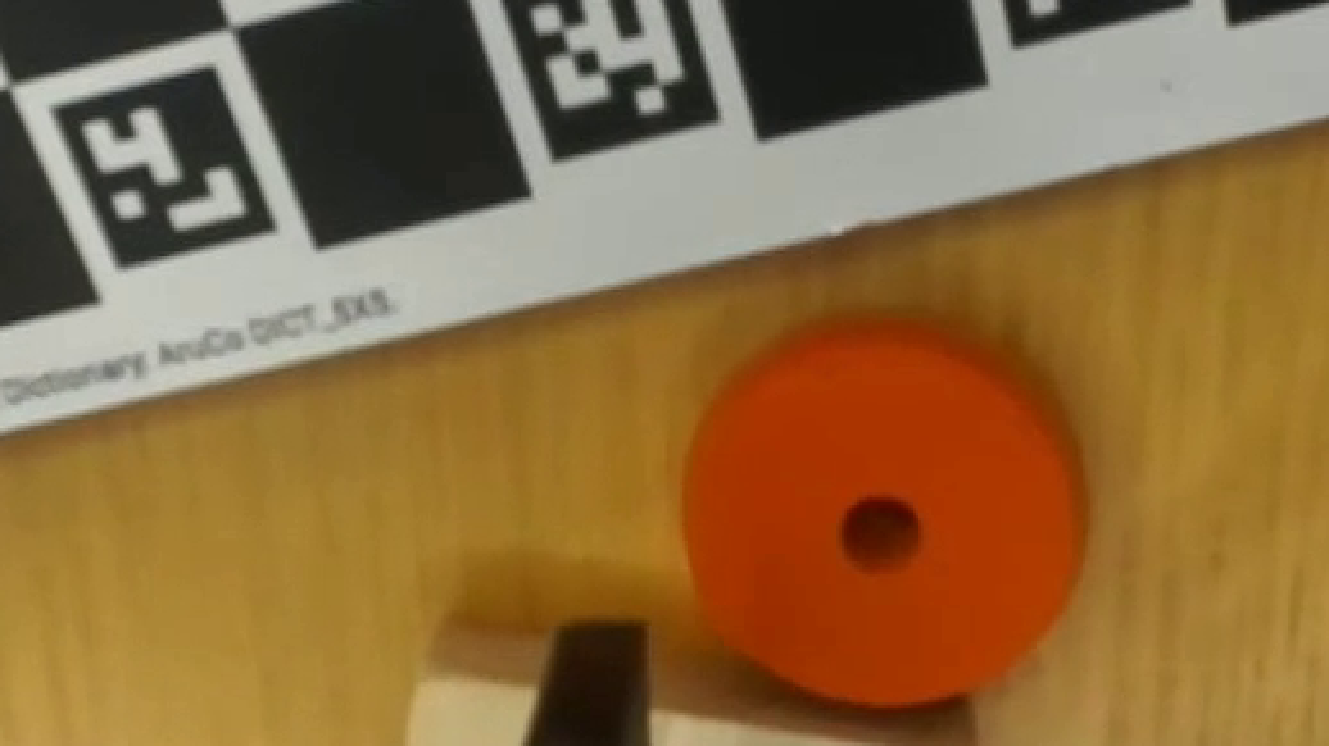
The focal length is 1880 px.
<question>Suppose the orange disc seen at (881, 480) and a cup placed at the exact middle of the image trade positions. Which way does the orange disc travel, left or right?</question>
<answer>left</answer>
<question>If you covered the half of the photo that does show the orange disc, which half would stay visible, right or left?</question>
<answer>left</answer>
